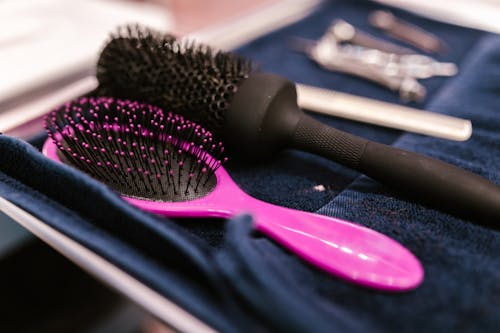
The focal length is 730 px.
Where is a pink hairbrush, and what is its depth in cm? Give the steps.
Pixel: (208, 190)
Opposite edges: (49, 115), (421, 280)
Apparent size = sqrt((421 - 49)^2 + (280 - 115)^2) = 407 px
Physical size ≈ 20.0 cm
Depth = focal length * physical size / apparent size = 730 * 20.0 / 407 = 35.9 cm
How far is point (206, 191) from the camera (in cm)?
35.8
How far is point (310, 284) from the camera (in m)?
0.31
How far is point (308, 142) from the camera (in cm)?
37.7
